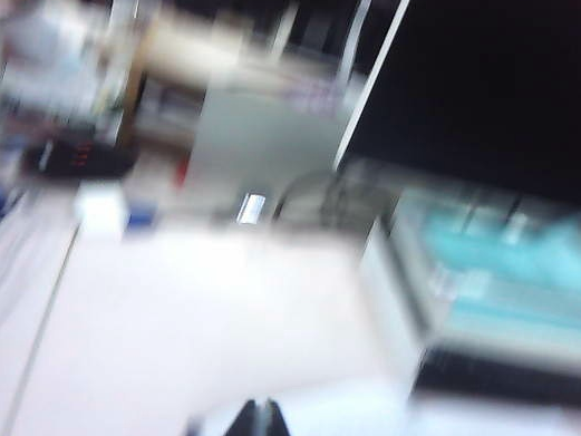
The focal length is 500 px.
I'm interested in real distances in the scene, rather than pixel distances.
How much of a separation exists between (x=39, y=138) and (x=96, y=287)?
7.65 inches

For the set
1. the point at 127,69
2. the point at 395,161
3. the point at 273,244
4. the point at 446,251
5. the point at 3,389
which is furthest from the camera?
the point at 127,69

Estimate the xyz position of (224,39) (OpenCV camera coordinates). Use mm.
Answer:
(-96, -260, 743)

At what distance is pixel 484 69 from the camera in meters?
0.40

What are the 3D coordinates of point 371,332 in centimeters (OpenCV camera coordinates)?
(8.5, 12.0, 52.4)

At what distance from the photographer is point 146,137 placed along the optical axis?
2.132 feet

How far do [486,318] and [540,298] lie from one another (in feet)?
0.22

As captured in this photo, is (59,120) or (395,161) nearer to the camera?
(395,161)

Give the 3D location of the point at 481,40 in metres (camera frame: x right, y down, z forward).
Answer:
(0.146, -0.136, 0.384)

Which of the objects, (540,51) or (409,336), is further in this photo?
(409,336)

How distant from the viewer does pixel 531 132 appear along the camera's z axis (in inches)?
17.02

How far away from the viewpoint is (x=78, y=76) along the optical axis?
0.61 m

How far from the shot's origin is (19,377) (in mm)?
370

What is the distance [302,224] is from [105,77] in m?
0.31

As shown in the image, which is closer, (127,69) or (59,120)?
(59,120)

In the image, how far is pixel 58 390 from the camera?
1.217 feet

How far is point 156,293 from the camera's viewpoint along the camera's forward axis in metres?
0.47

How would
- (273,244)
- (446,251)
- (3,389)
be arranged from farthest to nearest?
(273,244), (446,251), (3,389)

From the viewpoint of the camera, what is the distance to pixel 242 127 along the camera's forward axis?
58.2 cm

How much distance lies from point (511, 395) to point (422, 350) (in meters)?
0.11

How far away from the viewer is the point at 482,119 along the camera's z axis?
42.1cm

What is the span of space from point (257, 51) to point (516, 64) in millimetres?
433

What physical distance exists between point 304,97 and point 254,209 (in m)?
0.15
